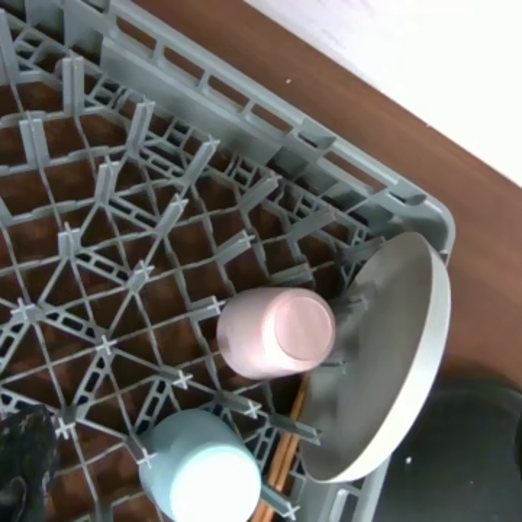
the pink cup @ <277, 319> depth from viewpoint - 13in
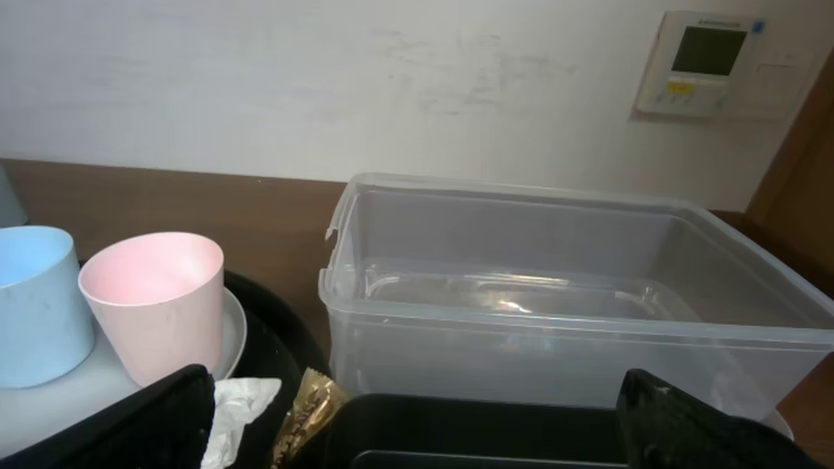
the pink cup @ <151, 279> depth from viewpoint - 12in
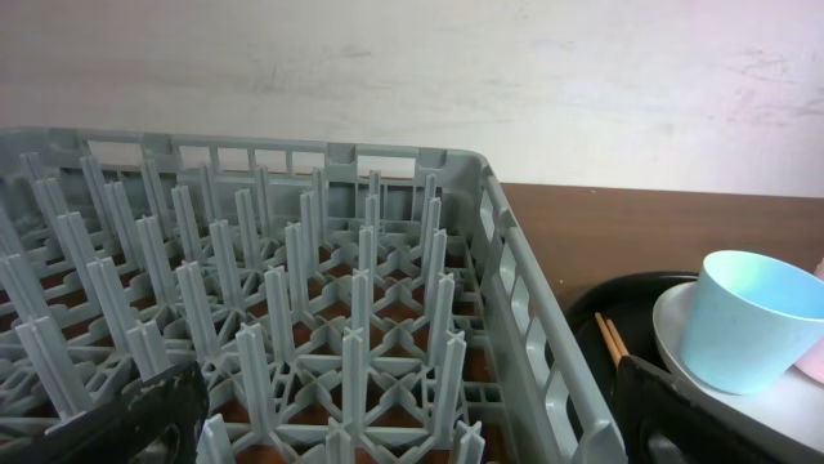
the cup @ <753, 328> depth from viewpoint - 10in
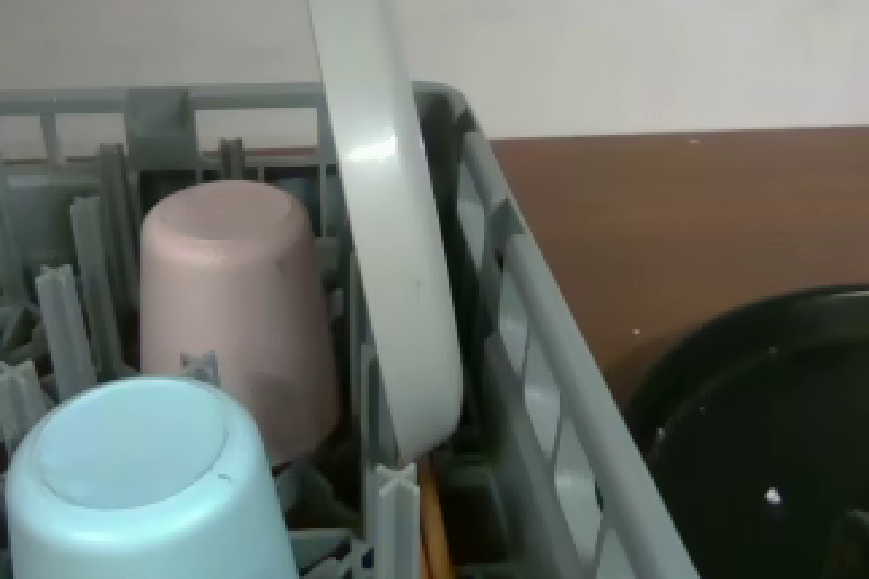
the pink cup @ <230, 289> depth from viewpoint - 11in
